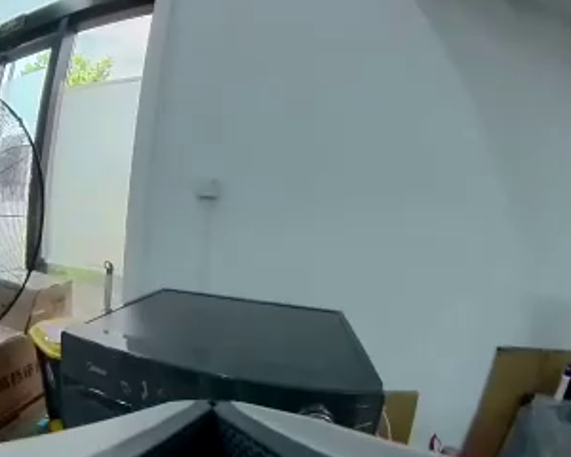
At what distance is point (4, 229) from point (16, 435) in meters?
1.593

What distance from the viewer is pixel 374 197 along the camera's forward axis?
115.5cm

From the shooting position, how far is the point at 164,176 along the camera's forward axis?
118.3 cm

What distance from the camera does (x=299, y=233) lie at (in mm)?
1157

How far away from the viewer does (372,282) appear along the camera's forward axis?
3.761 ft

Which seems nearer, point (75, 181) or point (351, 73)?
point (351, 73)

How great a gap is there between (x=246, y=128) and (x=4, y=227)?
2.045 m

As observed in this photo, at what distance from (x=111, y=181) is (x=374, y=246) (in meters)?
1.451

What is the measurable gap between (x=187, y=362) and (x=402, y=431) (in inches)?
44.80

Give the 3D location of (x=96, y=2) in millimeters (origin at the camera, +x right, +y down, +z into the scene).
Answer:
(-1176, -1606, 1446)

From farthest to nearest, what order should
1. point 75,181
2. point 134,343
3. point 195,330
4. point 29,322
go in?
point 75,181, point 29,322, point 195,330, point 134,343

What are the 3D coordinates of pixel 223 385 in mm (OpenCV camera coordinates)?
(-85, 236, 387)

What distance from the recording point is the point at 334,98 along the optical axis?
116.7 centimetres

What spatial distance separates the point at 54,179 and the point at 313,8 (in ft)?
6.002

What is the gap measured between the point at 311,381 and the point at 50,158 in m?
2.106

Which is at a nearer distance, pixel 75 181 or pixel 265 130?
pixel 265 130

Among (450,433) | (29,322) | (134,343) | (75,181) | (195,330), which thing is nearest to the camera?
(134,343)

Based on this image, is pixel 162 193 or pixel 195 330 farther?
pixel 162 193

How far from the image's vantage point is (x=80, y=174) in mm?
1526

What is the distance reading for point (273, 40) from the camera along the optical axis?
1.180 metres

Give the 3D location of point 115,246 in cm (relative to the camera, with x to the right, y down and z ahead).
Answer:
(-98.0, 9.1, 147.9)

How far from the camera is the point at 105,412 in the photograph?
397 mm

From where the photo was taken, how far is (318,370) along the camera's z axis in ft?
1.489
